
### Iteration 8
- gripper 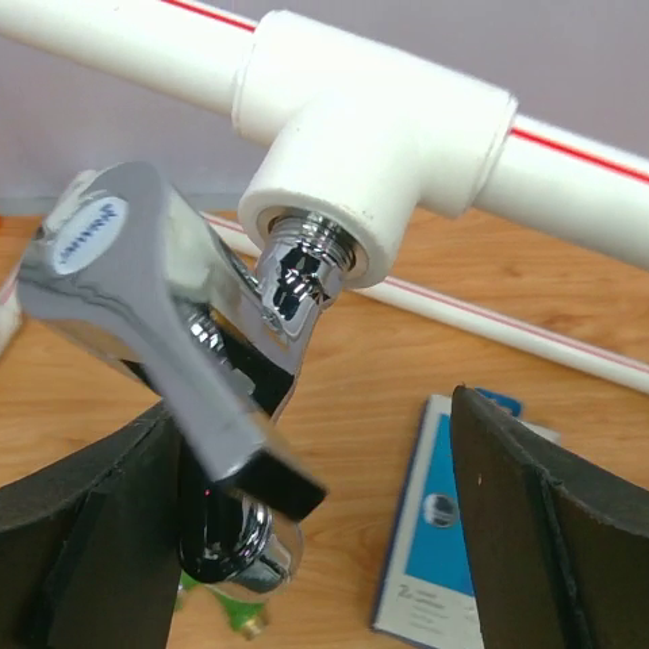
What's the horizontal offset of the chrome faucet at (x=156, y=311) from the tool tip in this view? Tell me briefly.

Roughly 2.1cm to the left.


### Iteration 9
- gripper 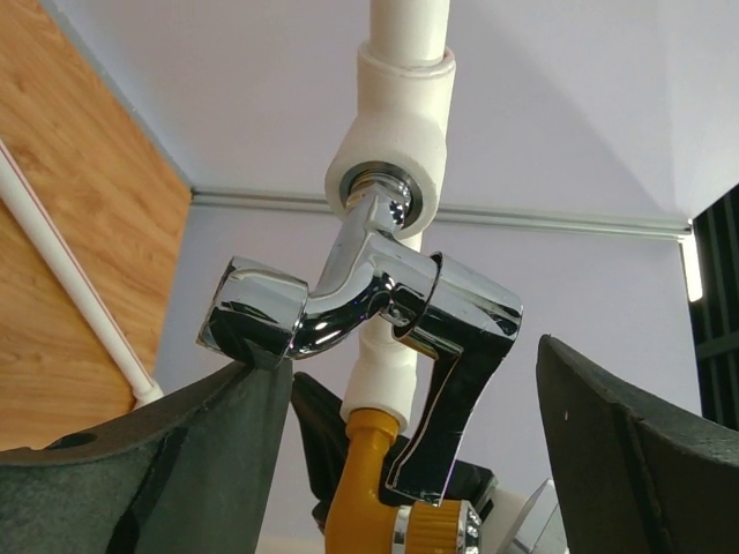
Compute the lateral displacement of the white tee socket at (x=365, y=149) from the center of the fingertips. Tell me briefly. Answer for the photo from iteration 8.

That's 0.8cm to the right.

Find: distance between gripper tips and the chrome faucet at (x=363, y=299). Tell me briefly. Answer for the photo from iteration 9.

It measures 3.1cm.

